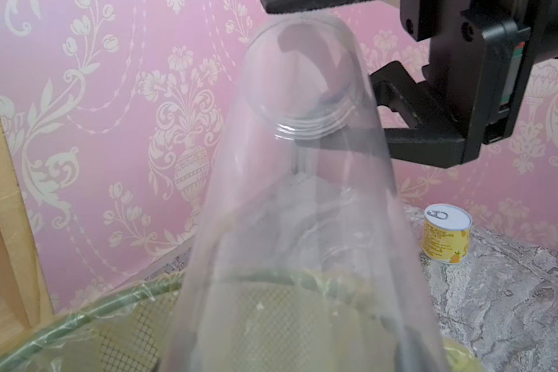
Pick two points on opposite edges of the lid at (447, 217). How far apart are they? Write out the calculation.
True size ~ 7.5 cm
Opposite edges: (426, 217), (471, 217)
Apparent size = 471 - 426 = 45 px
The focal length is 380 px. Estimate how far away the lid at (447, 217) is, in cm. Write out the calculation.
Depth = focal length * true size / apparent size = 380 * 7.5 / 45 = 63.3 cm
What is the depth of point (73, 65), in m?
0.50
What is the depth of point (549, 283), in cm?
58.7
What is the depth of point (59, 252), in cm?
53.1
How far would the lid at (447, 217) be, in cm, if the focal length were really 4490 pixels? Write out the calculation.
Depth = focal length * true size / apparent size = 4490 * 7.5 / 45 = 748.3 cm
